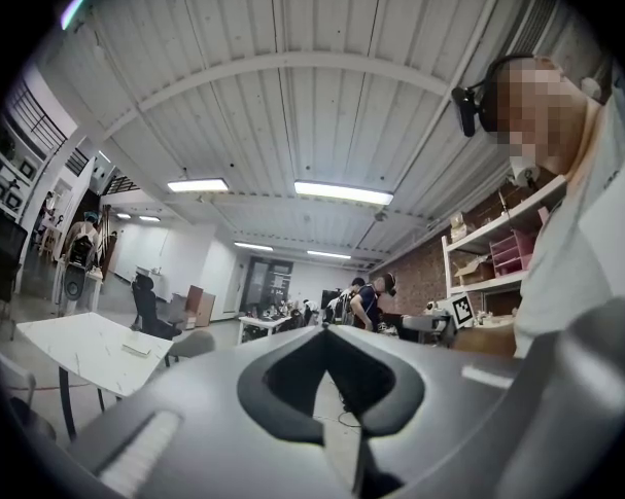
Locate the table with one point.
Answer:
(71, 344)

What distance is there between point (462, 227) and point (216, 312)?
5.838 meters

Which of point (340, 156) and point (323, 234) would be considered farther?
point (323, 234)

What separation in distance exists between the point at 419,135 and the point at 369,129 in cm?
55.5

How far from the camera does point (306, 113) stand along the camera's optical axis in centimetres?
129.2

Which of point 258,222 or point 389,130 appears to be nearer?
point 389,130

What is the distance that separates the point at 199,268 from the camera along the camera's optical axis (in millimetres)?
3653

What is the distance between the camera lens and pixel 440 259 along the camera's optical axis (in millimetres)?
2128

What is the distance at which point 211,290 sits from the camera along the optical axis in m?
4.011

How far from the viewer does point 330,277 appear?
16.723 ft

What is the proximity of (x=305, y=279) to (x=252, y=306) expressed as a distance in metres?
2.434

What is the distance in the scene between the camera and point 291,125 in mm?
1434

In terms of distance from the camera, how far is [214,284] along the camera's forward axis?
4.145m

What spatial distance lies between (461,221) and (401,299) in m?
2.526

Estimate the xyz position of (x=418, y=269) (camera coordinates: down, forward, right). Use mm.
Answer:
(396, 2720, 2125)

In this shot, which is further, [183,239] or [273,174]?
[183,239]

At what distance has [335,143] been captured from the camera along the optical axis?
1.583 m

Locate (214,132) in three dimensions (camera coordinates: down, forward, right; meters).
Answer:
(-1.493, 1.531, -1.267)
